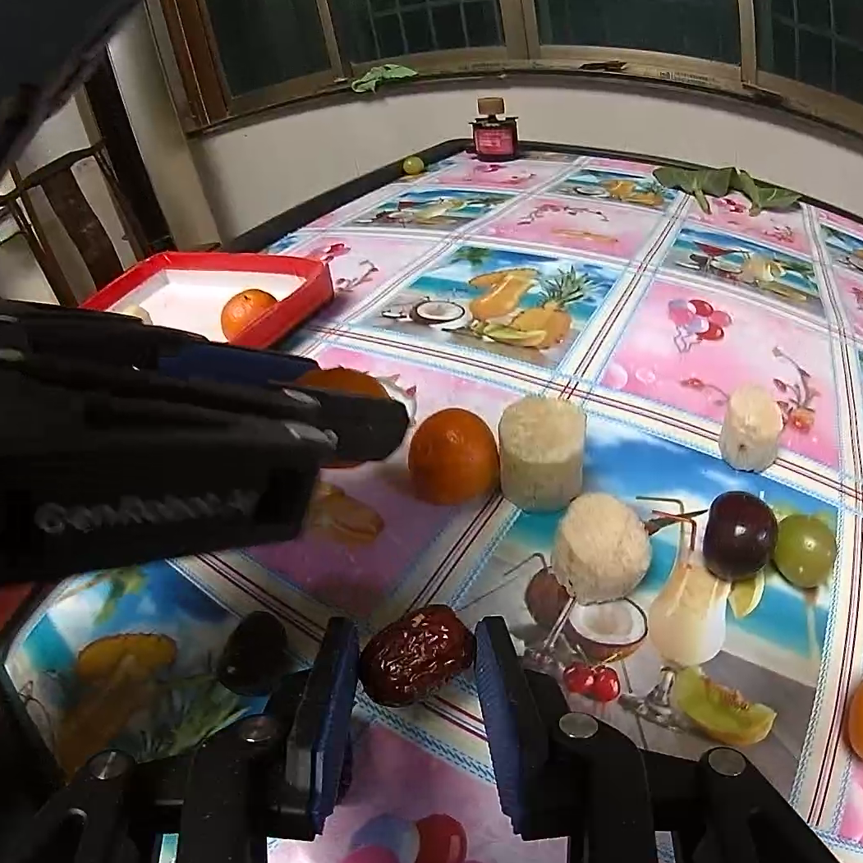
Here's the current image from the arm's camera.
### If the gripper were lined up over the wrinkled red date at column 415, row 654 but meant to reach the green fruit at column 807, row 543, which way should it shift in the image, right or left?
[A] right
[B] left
[A]

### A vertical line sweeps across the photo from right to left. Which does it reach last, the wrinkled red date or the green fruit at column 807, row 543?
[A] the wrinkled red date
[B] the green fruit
[A]

